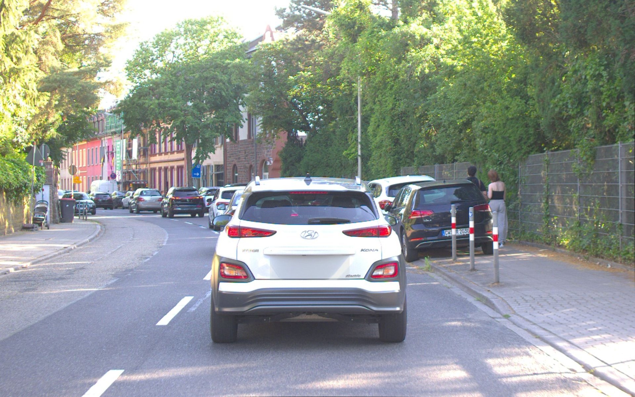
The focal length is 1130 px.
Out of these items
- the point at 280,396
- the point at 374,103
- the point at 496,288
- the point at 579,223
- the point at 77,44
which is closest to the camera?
the point at 280,396

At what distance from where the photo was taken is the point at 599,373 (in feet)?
29.8

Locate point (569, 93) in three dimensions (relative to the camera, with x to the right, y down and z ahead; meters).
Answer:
(4.70, -1.85, 21.01)

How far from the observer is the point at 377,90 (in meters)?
42.0

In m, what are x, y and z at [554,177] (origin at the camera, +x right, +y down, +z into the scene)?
(4.74, -0.33, 22.45)

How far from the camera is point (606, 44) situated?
17.9 metres

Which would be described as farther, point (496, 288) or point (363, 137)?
point (363, 137)

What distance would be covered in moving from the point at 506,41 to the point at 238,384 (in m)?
18.0

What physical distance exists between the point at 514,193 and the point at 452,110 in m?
8.37

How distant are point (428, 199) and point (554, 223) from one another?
2.96m

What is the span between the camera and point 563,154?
21916mm

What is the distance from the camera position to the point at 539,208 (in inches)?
944

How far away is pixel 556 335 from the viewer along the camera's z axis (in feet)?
37.1

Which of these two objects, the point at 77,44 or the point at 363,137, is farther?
the point at 77,44

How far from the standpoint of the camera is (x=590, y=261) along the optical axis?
19.2 metres

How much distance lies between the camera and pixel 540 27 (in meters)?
23.0

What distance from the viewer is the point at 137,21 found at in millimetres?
55093

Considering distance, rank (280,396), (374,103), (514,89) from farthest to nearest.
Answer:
(374,103) > (514,89) > (280,396)

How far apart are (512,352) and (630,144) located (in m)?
8.21

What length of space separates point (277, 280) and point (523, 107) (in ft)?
50.8

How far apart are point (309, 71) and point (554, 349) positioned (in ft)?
169

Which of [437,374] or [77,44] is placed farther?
[77,44]

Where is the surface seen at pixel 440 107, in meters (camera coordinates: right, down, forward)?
(3.82, -2.64, 34.63)
